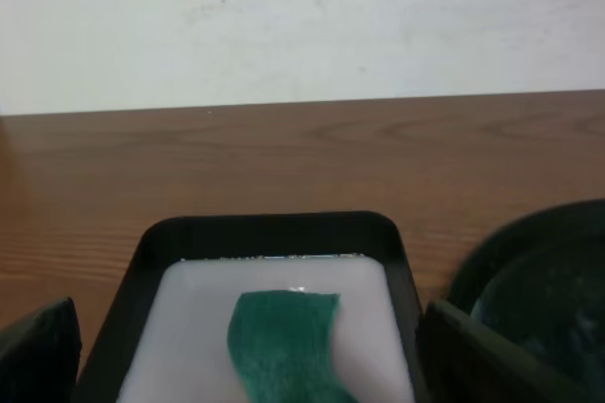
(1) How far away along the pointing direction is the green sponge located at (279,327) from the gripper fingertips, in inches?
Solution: 4.6 inches
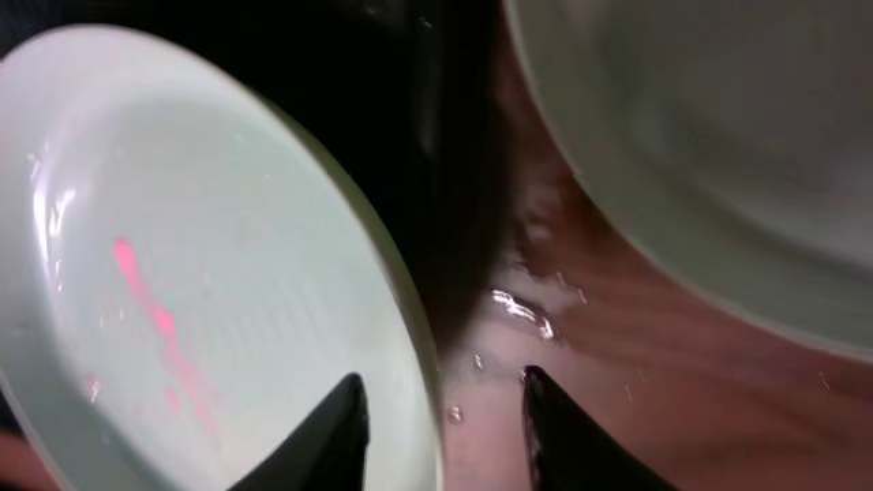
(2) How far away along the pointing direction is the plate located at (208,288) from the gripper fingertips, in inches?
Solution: 2.1 inches
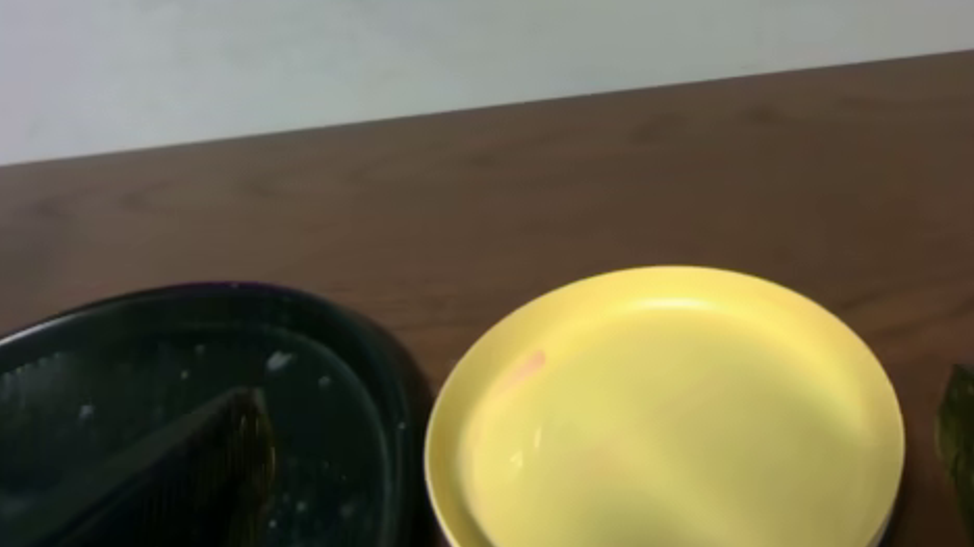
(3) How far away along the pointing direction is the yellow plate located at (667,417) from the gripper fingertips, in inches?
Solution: 6.0 inches
